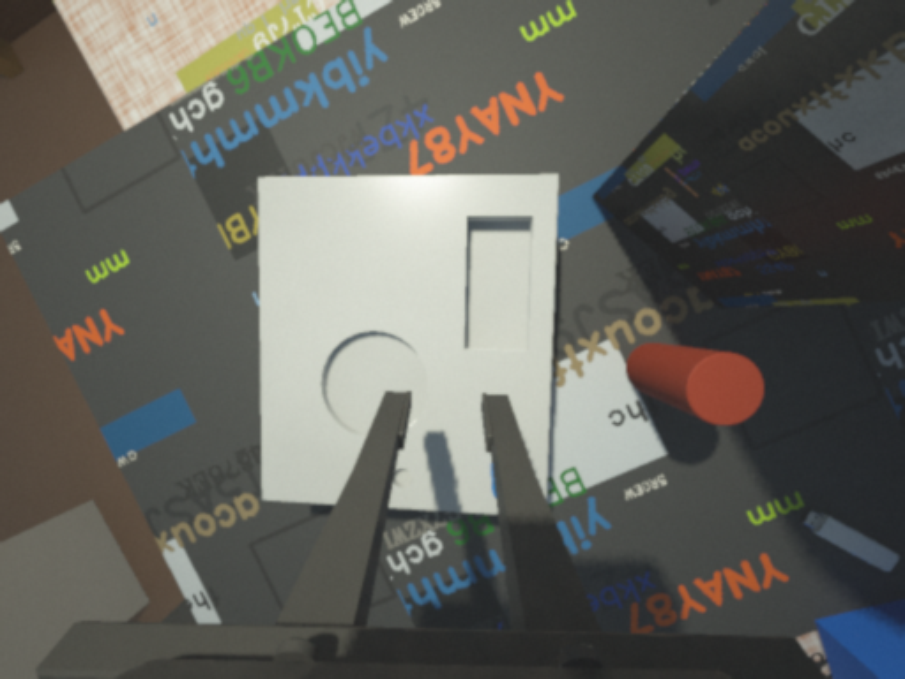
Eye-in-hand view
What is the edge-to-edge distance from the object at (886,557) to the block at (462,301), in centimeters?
13.4 centimetres.
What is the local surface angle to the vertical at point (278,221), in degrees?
90 deg.
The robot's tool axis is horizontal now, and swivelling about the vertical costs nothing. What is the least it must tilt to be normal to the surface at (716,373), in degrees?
90 deg.
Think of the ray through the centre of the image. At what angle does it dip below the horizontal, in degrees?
84 deg.
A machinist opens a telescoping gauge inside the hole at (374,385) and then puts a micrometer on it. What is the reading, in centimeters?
4.7 centimetres.
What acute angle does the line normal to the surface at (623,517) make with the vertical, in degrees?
0 deg.
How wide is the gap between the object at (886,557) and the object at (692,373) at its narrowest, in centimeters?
9.0 centimetres.
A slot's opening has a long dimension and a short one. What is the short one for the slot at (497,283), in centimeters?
2.7 centimetres.
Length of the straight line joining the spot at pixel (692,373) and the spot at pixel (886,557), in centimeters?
16.3 centimetres.
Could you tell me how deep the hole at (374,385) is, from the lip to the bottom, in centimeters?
0.4 centimetres.
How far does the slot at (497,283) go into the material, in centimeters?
0.8 centimetres.
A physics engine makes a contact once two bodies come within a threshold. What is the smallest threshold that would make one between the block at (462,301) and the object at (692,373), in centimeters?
4.5 centimetres.
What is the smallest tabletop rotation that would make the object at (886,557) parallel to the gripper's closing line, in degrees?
27 deg.
